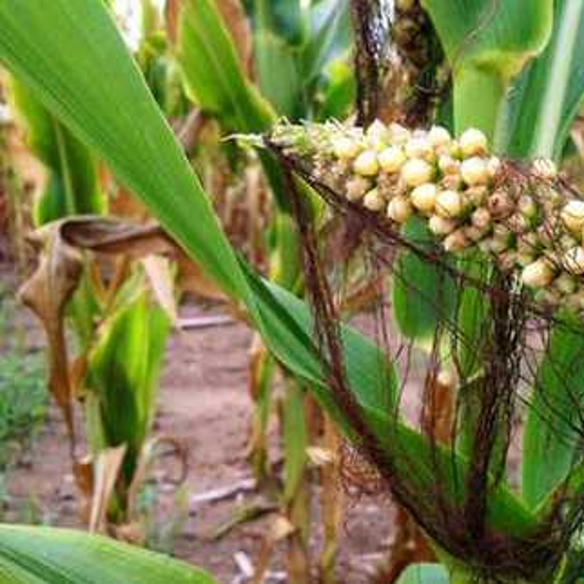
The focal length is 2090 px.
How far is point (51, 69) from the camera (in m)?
1.121
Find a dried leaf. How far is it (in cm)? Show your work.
Position in the image: (53, 307)
Edge pixels: (49, 225), (73, 448)
Span in pixels = √((73 − 49)² + (448 − 225)²) = 224 px
Real span ≈ 19.9 cm
Distance = focal length × real span ÷ span in pixels = 2090 × 19.9 ÷ 224 = 185.7 cm
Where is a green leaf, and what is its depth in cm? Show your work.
Position in the image: (127, 372)
Edge pixels: (126, 477), (138, 280)
Span in pixels = √((138 − 126)² + (477 − 280)²) = 197 px
Real span ≈ 20.1 cm
Distance = focal length × real span ÷ span in pixels = 2090 × 20.1 ÷ 197 = 213.2 cm
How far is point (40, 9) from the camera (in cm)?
110.3
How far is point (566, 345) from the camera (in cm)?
126.8
